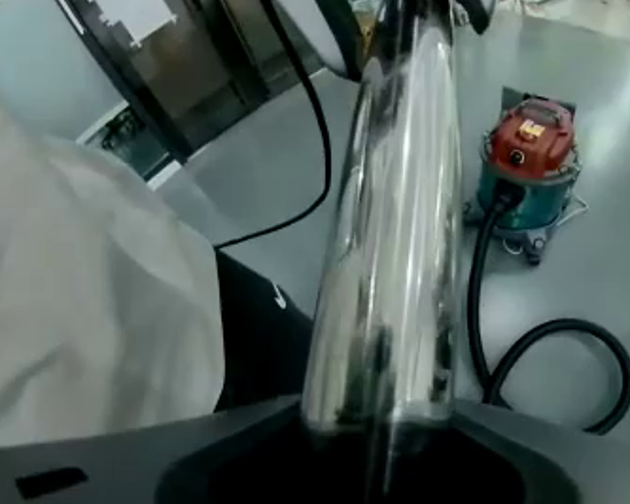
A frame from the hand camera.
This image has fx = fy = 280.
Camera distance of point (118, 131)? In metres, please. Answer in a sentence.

From where the picture was taken, point (118, 131) is about 2.05 m away.

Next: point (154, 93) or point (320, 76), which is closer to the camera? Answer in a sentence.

Comparing point (154, 93) and point (320, 76), the smaller distance from the camera belongs to point (154, 93).

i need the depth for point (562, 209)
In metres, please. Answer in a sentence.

Looking through the camera, point (562, 209) is about 0.86 m away.

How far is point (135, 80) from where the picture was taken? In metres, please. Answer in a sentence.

The camera is separated from point (135, 80) by 1.84 m.

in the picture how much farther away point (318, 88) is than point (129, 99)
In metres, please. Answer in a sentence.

Point (318, 88) is more remote from the camera than point (129, 99) by 0.45 m.

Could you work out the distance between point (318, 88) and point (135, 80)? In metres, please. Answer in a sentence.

The segment joining point (318, 88) and point (135, 80) has a length of 1.46 m.

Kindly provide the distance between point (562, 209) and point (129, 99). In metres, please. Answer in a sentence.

The distance from point (562, 209) to point (129, 99) is 2.74 m.

